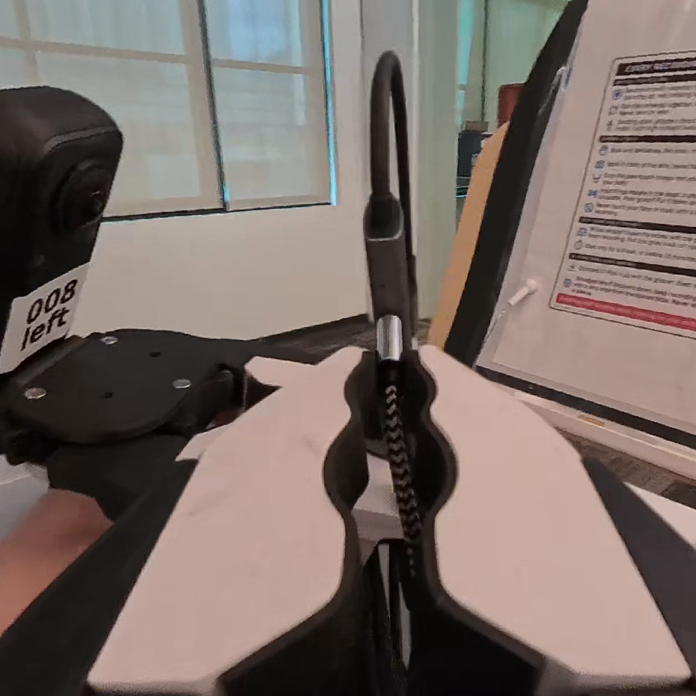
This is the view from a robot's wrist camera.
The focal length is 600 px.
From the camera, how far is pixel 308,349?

It's roughly 348.0 cm from the lens.

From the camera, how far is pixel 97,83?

It's roughly 284.9 cm from the lens.

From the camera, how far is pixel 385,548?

It's roughly 18.3 cm from the lens.

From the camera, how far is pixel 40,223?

It's roughly 16.9 cm from the lens.

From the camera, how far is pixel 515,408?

It's roughly 10.4 cm from the lens.

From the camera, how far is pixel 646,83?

It's roughly 40.8 cm from the lens.

